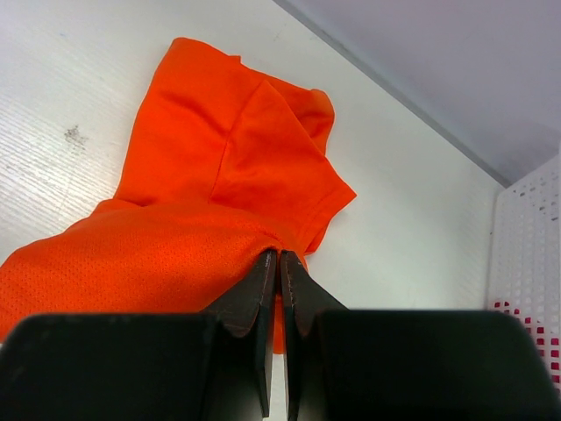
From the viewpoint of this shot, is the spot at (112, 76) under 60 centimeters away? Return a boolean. True
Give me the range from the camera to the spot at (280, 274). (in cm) About 12.0 centimeters.
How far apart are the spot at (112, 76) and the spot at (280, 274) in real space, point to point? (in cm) It's about 25.0 centimeters.
